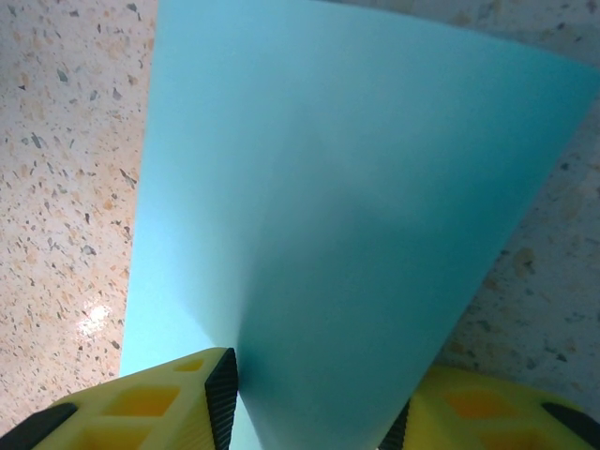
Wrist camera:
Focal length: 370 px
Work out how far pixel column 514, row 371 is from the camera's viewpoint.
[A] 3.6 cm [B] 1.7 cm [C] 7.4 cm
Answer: [C] 7.4 cm
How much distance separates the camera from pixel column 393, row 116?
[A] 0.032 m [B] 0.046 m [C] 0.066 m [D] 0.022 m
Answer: [C] 0.066 m
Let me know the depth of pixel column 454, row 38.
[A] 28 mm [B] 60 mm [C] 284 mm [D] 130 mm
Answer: [B] 60 mm
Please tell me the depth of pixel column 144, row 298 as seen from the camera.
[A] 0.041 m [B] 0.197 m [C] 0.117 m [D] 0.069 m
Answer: [C] 0.117 m
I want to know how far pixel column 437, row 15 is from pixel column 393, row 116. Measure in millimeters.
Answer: 18 mm
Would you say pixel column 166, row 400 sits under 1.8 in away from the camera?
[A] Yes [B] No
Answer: [B] No
